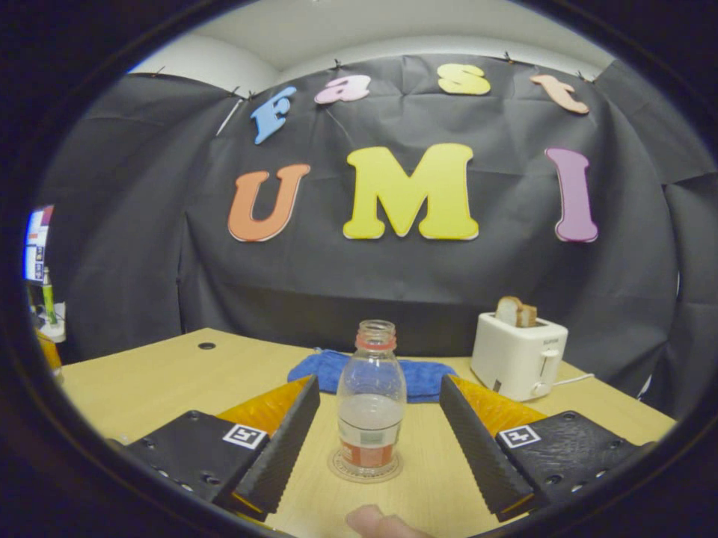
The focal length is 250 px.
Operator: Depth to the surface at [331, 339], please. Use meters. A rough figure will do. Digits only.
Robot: 0.64
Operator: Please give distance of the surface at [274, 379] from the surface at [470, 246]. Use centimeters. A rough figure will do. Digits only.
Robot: 56
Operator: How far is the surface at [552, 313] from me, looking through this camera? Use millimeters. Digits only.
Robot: 473
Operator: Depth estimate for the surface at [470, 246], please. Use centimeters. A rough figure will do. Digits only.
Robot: 54
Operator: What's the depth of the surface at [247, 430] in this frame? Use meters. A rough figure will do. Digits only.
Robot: 0.07
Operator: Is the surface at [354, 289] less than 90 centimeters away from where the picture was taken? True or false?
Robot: true
